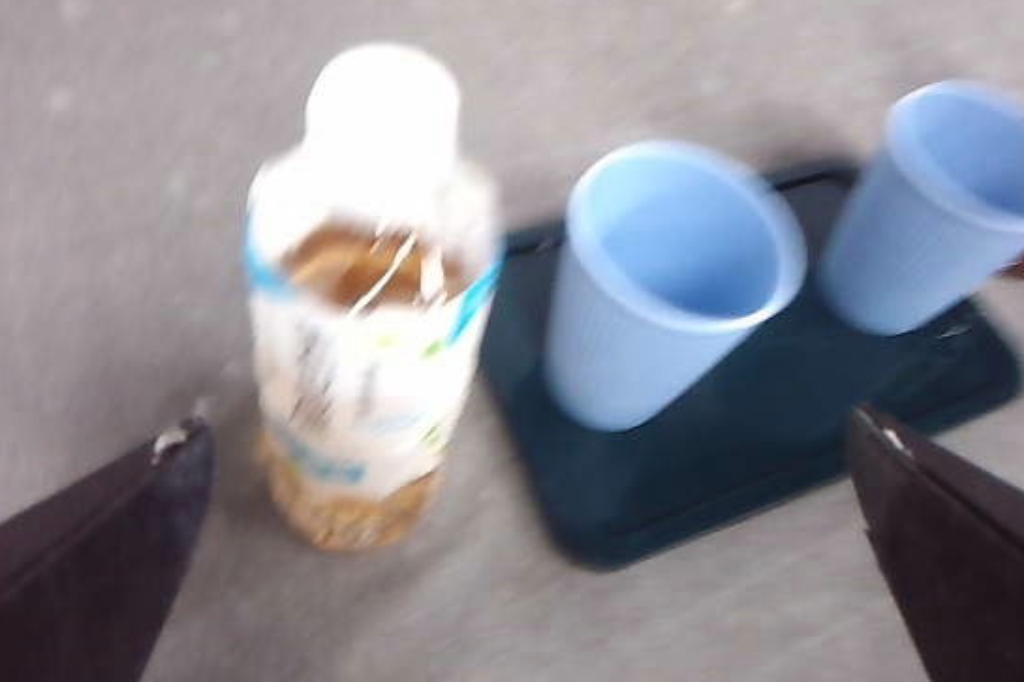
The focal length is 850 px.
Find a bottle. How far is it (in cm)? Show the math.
Pixel: (372, 232)
Edges: (250, 296), (491, 296)
Apparent size = 491 − 250 = 241 px
Actual size ≈ 5.9 cm
Depth = focal length × actual size / apparent size = 850 × 5.9 / 241 = 20.8 cm
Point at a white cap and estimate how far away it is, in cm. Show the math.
Pixel: (380, 136)
Edges: (307, 116), (458, 135)
Apparent size = √((458 − 307)² + (135 − 116)²) = 152 px
Actual size ≈ 3.3 cm
Depth = focal length × actual size / apparent size = 850 × 3.3 / 152 = 18.5 cm
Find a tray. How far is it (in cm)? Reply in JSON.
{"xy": [752, 436], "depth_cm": 38.5}
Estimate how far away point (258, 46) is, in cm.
47.9
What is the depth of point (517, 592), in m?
0.329
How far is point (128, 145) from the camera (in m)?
0.421
